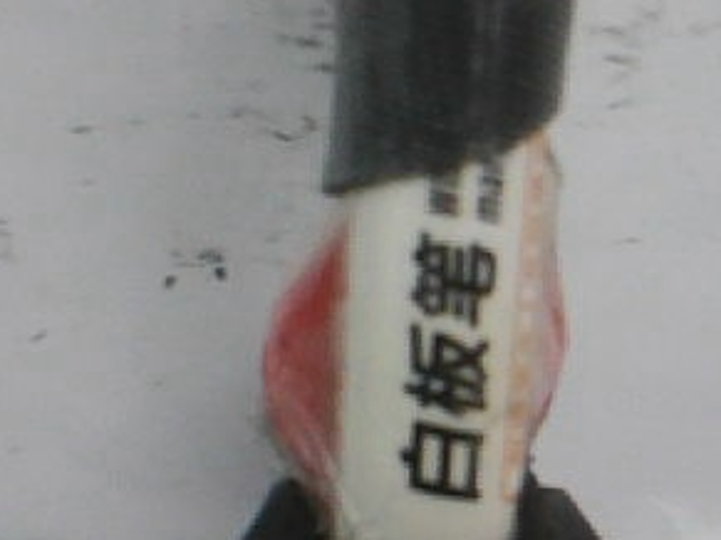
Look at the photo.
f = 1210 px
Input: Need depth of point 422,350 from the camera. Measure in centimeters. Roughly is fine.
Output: 10
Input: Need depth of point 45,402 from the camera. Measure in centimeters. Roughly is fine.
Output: 17
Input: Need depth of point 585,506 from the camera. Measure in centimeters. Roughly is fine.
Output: 17
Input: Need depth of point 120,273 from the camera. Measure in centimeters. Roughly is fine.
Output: 17
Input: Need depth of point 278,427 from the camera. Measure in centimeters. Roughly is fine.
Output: 11
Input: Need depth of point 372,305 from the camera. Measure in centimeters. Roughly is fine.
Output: 10
